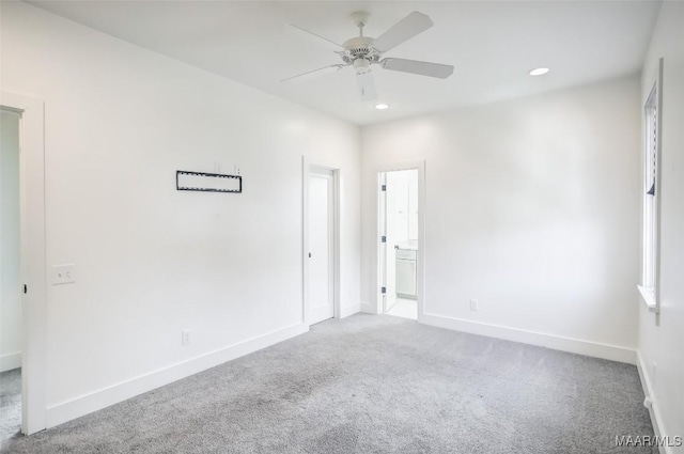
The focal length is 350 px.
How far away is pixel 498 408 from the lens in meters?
2.54

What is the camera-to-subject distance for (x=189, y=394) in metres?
2.75

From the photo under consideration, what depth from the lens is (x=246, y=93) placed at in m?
3.55

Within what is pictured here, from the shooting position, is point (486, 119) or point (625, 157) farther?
point (486, 119)

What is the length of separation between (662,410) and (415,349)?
6.46 feet

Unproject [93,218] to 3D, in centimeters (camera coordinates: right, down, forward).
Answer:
(-176, -6, 251)

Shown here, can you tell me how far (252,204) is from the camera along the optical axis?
3.64 meters

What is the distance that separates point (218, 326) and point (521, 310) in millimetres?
3187

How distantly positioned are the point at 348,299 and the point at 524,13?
12.5ft

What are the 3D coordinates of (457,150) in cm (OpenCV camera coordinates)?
(141, -94, 431)

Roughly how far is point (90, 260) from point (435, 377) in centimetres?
284

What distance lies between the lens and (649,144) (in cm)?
295

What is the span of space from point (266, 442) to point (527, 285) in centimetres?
308

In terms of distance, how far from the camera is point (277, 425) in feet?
7.68

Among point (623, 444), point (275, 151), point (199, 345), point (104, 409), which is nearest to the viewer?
point (623, 444)

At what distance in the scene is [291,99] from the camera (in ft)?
13.1

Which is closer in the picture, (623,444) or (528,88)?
(623,444)

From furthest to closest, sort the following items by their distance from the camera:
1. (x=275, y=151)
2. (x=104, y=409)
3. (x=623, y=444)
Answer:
(x=275, y=151)
(x=104, y=409)
(x=623, y=444)

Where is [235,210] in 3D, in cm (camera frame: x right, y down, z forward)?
(-104, -16, 347)

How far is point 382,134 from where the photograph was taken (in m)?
4.93

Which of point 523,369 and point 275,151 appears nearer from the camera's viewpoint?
point 523,369

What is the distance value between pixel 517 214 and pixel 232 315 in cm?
320

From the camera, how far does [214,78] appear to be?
3252 mm
